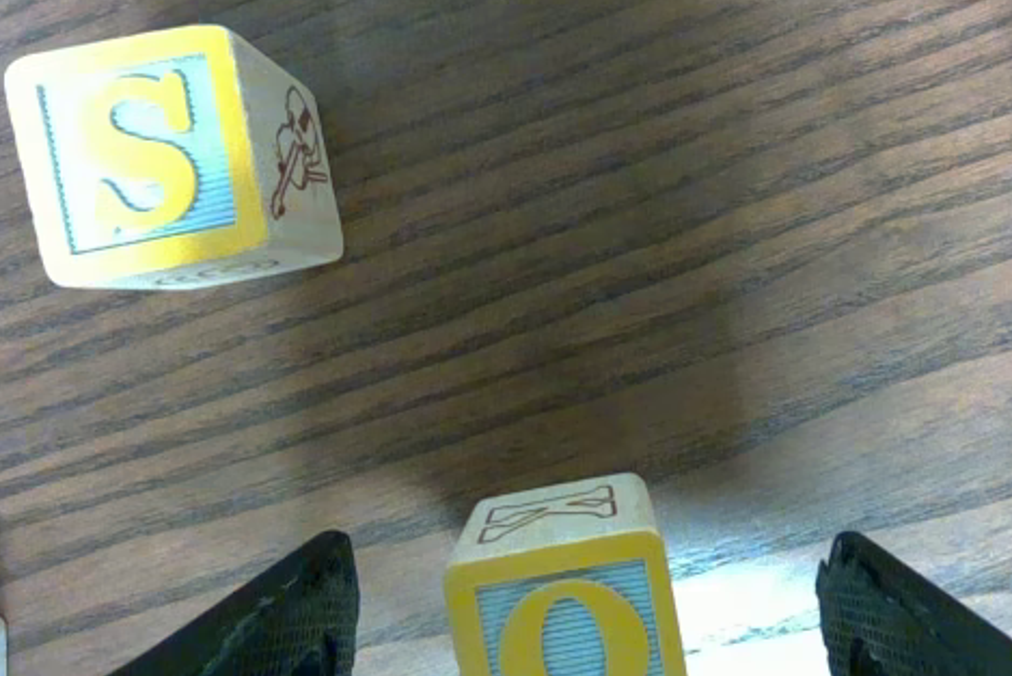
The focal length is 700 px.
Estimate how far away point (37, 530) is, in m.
0.121
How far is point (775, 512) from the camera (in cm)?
12.2
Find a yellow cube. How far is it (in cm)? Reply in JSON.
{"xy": [557, 579], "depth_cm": 9.1}
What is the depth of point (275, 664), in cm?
7.5
